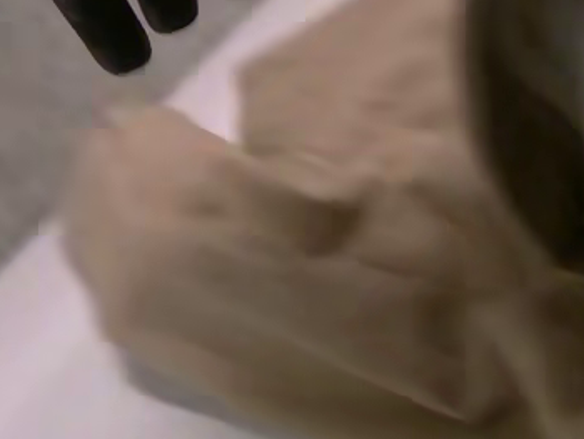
Checking: how far is the spot at pixel (x=85, y=79) from my camera right now? Give it in centimetres. A rough figure will do.
64
Estimate the camera's range to the spot at pixel (x=64, y=95). Give it in centimetres. A rough figure will do.
62
Please estimate how far the spot at pixel (x=64, y=95) lies from the spot at pixel (x=50, y=55). Give it in centimetres. A rough figure will do.
4
How far away does the spot at pixel (x=42, y=224) sit from the point where this was shot? Give it in centimetres. A rough figure will do.
60
How far from the camera would you say the spot at pixel (x=164, y=99) is? Give it in centimetres. A rough figure will do.
69
the depth at the spot at pixel (x=19, y=172)? Give it in centimetres. A rough figure will do.
59
